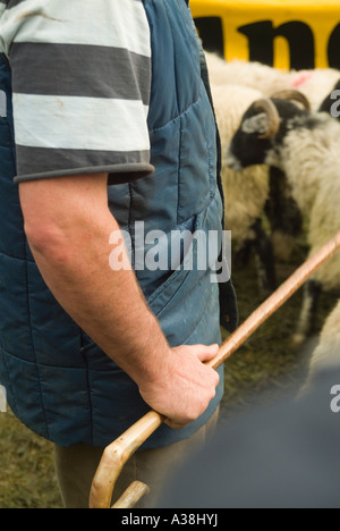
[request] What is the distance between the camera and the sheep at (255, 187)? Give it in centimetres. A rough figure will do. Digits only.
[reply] 260
